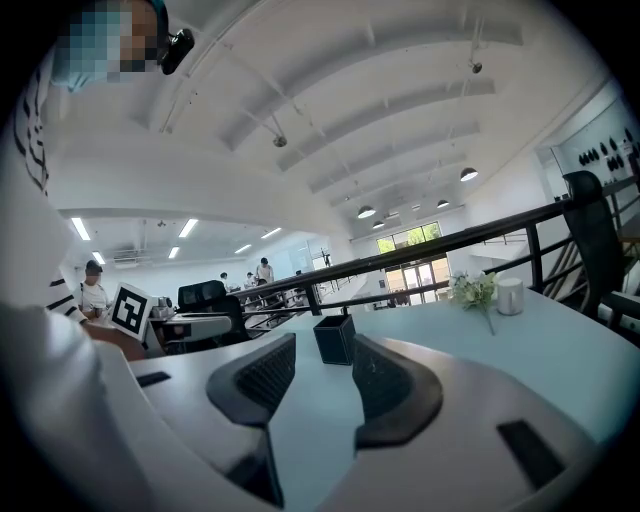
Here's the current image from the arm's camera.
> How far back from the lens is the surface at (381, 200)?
Around 20 ft.
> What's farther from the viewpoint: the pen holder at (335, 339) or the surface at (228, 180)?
That's the surface at (228, 180).
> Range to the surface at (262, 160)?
It's about 10 ft away.
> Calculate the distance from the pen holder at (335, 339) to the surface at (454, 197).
It comes to 26 ft.
